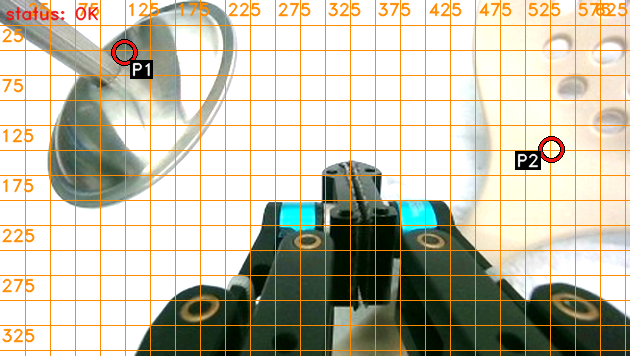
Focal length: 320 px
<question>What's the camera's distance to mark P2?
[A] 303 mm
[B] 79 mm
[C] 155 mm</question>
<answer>[B]</answer>
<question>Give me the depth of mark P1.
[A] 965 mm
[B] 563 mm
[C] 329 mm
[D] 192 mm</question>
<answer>[D]</answer>
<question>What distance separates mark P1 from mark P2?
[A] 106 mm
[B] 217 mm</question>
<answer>[B]</answer>
